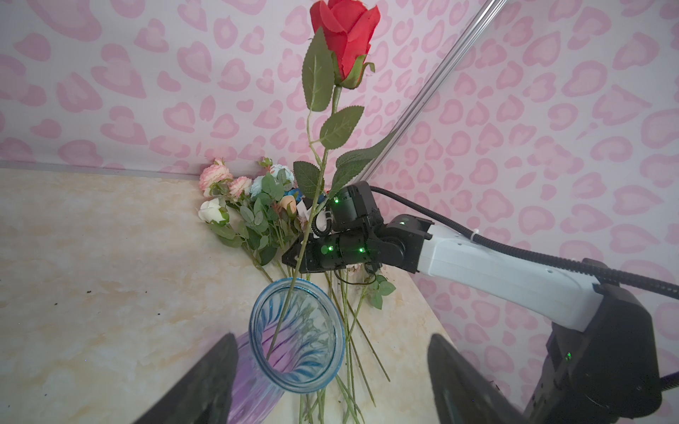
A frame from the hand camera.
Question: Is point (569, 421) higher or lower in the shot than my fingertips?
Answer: lower

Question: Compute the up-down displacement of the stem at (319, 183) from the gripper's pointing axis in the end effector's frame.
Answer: 0.4 cm up

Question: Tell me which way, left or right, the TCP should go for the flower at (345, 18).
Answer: right

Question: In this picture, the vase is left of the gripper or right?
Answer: left

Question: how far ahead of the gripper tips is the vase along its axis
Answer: 9.1 cm

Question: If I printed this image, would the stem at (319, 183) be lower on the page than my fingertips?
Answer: no

